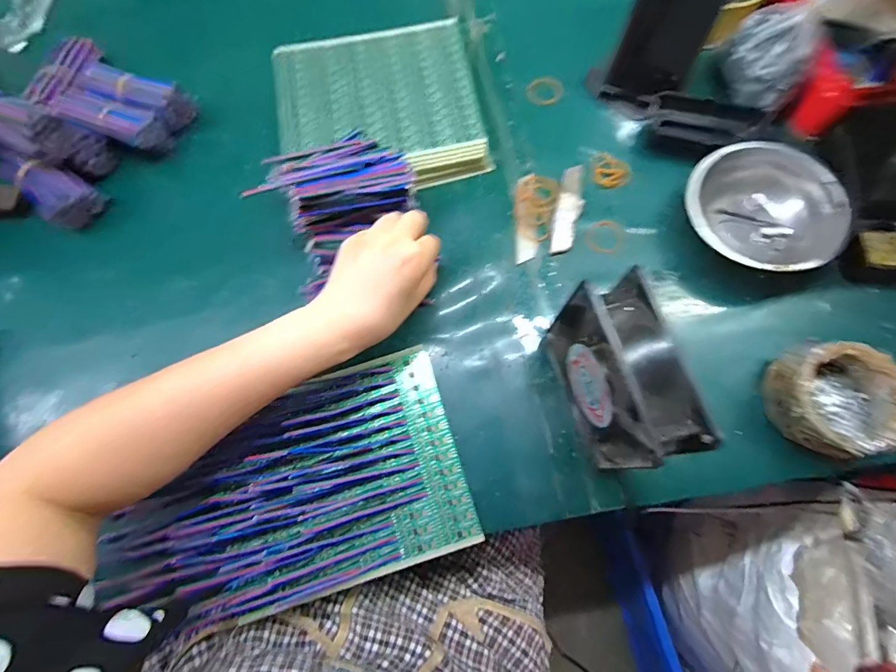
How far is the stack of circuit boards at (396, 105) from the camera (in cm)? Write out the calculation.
Opposite edges: (278, 133), (478, 101)
True size ~ 21.0 cm
Size in pixels = sqrt((478 - 278)**2 + (133 - 101)**2) = 203 px
Focal length ~ 420 px
Distance = focal length * true size / size in pixels = 420 * 21.0 / 203 = 43.4 cm
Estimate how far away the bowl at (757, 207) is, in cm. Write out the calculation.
Opposite edges: (683, 206), (851, 206)
True size ~ 15.2 cm
Size in pixels = 851 - 683 = 168 px
Distance = focal length * true size / size in pixels = 420 * 15.2 / 168 = 38.0 cm
